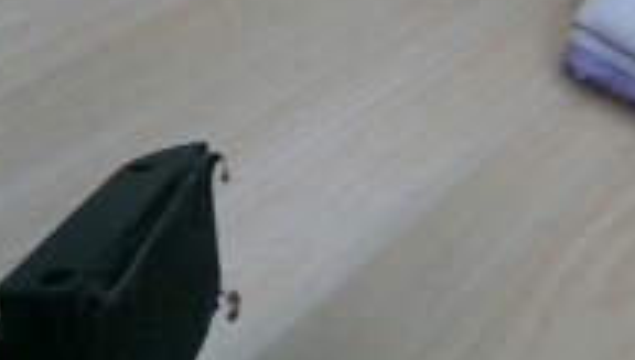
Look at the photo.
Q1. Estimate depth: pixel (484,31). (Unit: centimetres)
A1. 19.5 cm

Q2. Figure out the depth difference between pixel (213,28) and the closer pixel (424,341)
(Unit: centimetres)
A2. 3.2 cm

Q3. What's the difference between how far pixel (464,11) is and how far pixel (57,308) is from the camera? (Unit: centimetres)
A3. 13.0 cm

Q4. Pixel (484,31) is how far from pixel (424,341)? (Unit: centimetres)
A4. 9.2 cm

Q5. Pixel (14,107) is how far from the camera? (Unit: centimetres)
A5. 16.0 cm

